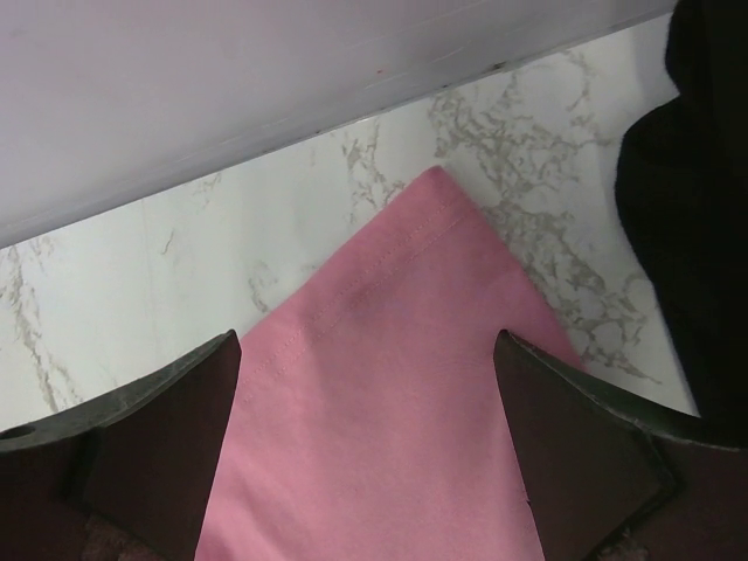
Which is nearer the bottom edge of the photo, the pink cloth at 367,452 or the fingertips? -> the pink cloth at 367,452
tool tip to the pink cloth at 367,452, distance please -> around 4.9 cm
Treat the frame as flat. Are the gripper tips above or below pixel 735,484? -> above
